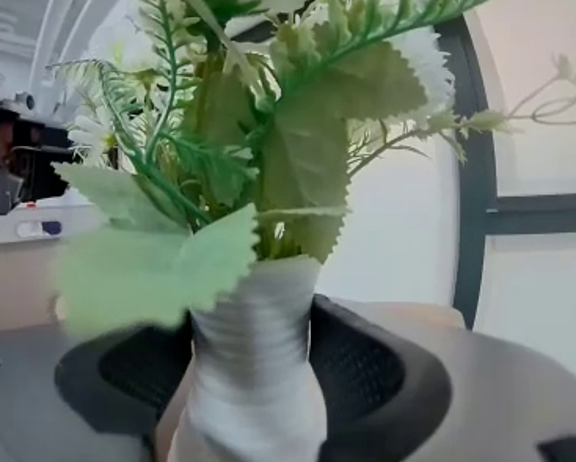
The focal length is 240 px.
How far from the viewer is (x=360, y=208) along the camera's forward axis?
83.3 centimetres

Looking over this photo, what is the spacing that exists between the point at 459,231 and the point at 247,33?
116.7cm

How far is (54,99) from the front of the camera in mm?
1354

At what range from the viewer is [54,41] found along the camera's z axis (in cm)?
71.7

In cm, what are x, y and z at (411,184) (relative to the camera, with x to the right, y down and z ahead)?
(40.8, -13.7, 73.7)

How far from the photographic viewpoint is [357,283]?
2.877ft

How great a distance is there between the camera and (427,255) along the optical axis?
0.748m

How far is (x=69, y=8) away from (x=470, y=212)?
194.2 cm

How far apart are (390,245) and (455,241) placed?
0.691 ft

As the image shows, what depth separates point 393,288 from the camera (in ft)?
2.676

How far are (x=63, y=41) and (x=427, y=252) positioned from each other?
2222 millimetres

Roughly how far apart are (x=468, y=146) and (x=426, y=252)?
13.65 inches

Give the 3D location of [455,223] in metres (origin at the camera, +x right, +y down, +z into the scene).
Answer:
(0.526, -0.002, 0.690)

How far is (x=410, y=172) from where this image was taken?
0.733m

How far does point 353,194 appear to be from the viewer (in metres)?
0.834

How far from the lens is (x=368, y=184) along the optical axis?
805 mm

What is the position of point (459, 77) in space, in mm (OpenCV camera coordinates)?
(522, -411, 537)
